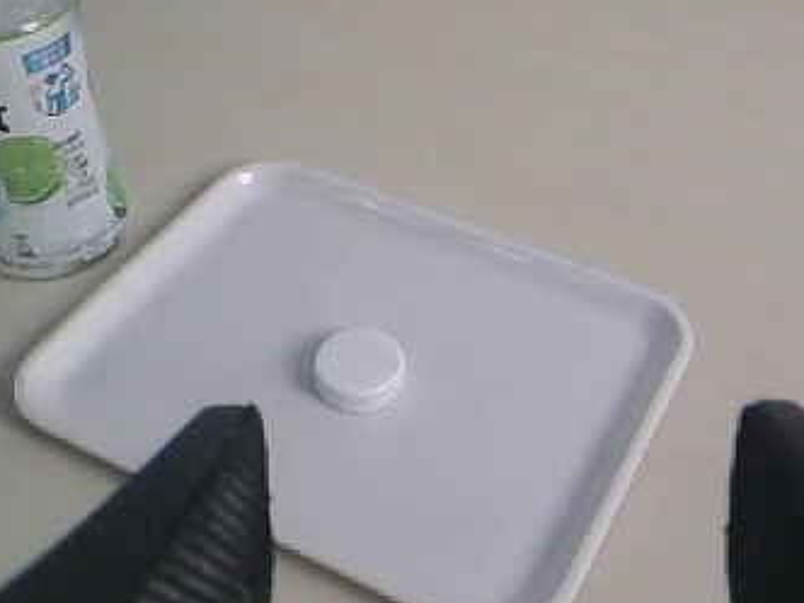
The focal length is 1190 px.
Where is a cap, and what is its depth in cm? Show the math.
Position in the image: (362, 369)
Endpoints: (311, 370), (408, 370)
Size in pixels = 408 − 311 = 97 px
Physical size ≈ 4.3 cm
Distance = focal length × physical size / size in pixels = 1190 × 4.3 / 97 = 52.8 cm
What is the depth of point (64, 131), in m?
0.525
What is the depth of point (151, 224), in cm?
62.0
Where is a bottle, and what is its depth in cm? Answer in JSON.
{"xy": [6, 61], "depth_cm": 48.8}
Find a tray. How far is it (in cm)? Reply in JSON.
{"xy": [543, 473], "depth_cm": 50.7}
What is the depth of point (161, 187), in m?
0.642
